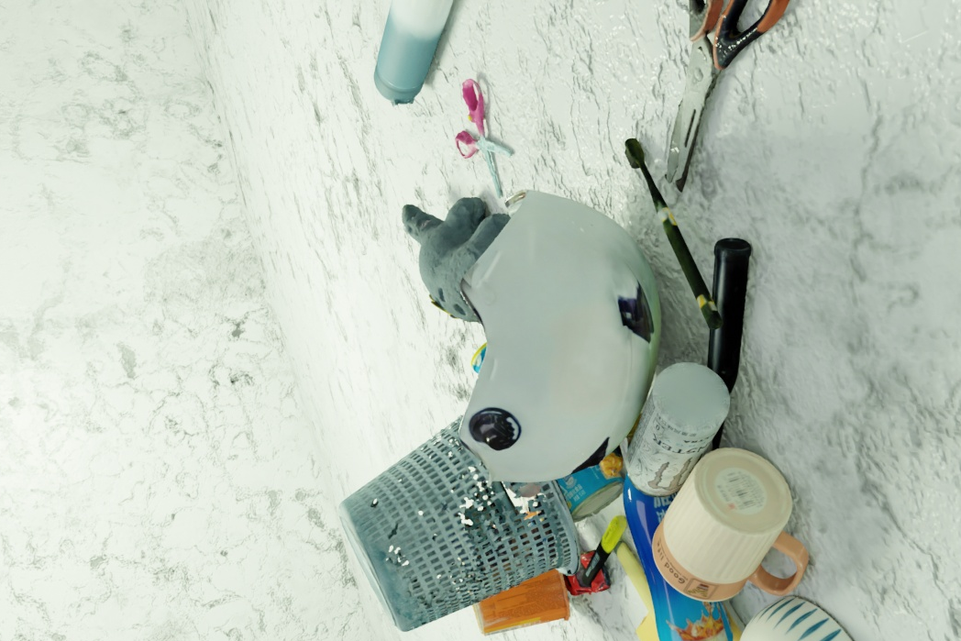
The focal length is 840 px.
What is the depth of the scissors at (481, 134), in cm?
94.2
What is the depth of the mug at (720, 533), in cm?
66.3
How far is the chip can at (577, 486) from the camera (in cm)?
90.4
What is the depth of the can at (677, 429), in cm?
67.4
